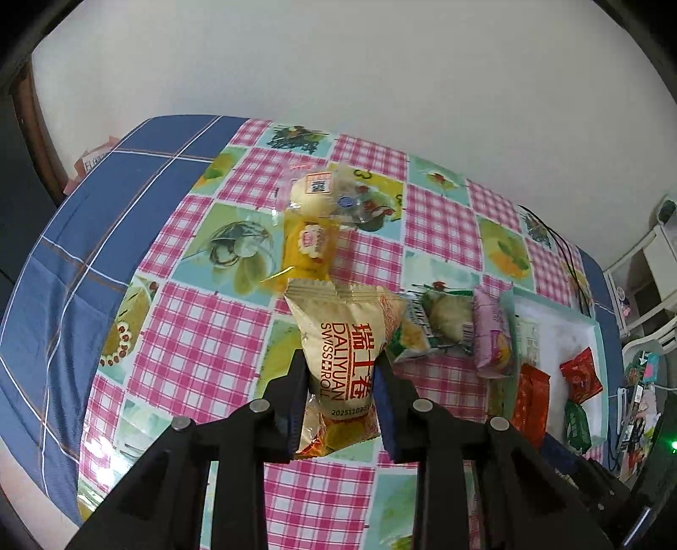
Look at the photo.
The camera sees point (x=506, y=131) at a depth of thirty-two centimetres.
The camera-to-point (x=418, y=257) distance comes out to thirty centimetres.
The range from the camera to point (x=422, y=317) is twenty-four centimetres.
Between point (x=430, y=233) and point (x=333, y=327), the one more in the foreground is point (x=333, y=327).
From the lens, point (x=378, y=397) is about nine centimetres away.
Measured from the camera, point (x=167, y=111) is thirty-eight centimetres away.
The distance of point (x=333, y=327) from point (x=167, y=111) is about sixty-two centimetres.
